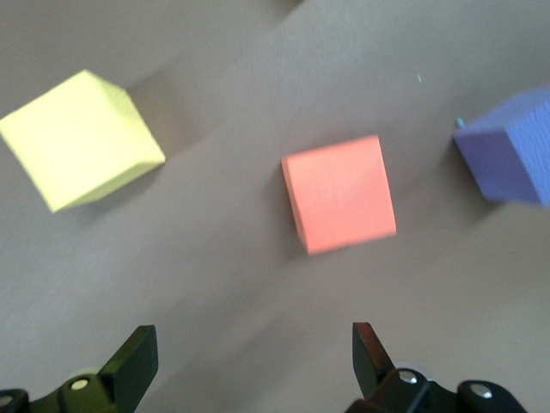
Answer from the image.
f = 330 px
1. If the orange block located at (337, 182) slid into the yellow block located at (81, 139), which way would the yellow block located at (81, 139) get knocked from the camera's view, right or left?
Left
2. The purple block located at (504, 146) is not as close as the orange block located at (337, 182) to which side edge of the photo, left or right?
Left
3. To start with the leftmost of the two items in the image, which should the arm pick up, the purple block located at (504, 146) or the yellow block located at (81, 139)?
The yellow block
